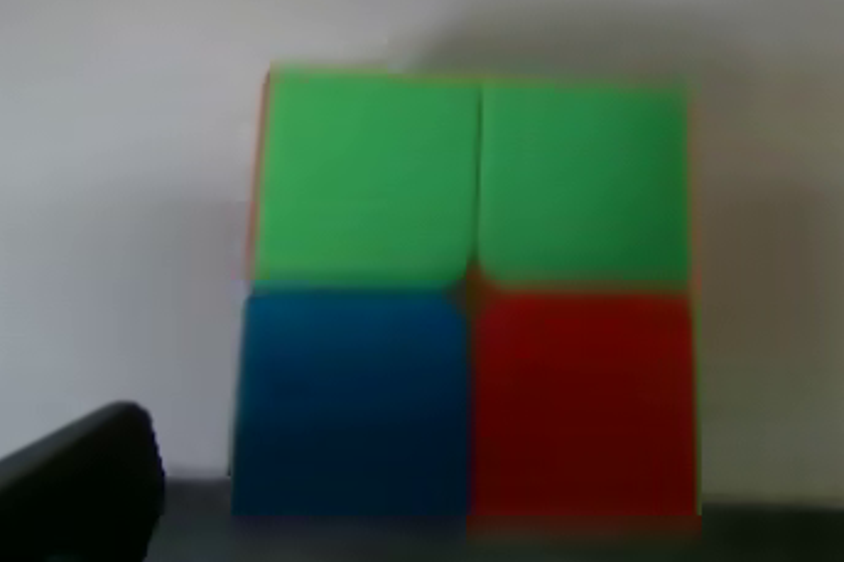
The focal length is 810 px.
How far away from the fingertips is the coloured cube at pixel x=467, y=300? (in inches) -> Distance is 0.9 in.
